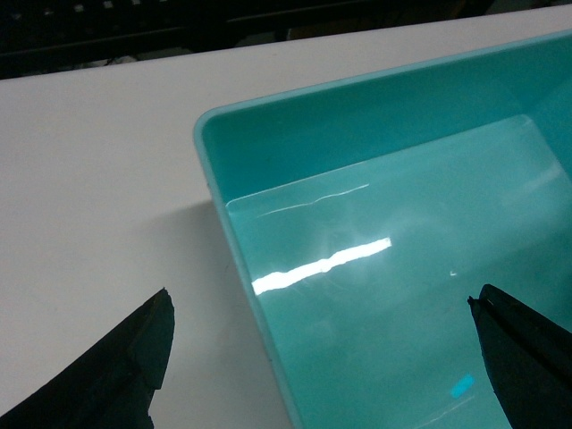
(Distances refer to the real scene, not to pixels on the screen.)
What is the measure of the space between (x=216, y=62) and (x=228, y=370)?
0.795 feet

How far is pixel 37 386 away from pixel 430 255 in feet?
0.882

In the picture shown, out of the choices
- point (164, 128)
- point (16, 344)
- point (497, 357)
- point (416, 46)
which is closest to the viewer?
point (497, 357)

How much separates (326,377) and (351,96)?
0.172m

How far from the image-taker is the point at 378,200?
0.279m

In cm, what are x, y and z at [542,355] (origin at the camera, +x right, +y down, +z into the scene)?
(5.3, 2.8, 7.7)

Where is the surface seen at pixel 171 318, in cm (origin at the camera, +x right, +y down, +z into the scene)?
(-3.4, 2.6, 10.0)

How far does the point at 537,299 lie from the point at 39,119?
0.396m

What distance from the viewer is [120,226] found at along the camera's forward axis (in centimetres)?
24.2

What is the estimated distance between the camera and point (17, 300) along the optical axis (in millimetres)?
219

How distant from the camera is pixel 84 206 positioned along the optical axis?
0.797ft

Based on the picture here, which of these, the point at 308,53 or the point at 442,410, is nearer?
the point at 442,410

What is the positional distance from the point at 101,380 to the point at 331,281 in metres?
0.197

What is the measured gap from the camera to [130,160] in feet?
0.848

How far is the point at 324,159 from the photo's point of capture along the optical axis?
0.257 metres

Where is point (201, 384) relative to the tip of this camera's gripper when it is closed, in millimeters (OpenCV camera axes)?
(-65, 76, 120)

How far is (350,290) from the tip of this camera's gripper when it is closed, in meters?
0.159

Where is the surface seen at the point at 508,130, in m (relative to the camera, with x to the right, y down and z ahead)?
(0.191, -0.084, 0.324)

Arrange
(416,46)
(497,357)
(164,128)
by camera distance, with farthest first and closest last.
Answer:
(416,46) > (164,128) > (497,357)

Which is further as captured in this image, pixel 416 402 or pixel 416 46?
pixel 416 46

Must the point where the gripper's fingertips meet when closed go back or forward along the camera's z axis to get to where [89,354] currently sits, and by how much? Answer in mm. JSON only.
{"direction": "back", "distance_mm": 27}

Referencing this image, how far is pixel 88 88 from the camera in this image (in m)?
0.275

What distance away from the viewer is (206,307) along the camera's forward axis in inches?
9.22

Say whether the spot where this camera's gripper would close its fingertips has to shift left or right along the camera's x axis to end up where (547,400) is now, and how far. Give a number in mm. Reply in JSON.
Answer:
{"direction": "right", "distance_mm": 44}

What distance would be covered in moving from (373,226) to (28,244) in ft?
0.762

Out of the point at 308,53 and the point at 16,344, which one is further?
the point at 308,53

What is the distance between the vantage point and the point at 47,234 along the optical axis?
0.233m
